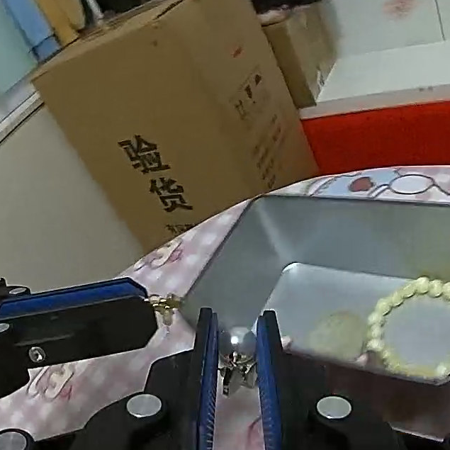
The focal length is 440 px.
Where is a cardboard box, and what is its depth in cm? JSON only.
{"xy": [173, 105], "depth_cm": 81.3}
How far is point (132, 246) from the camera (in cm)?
122.9
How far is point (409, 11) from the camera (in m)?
1.14
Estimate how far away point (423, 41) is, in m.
1.19
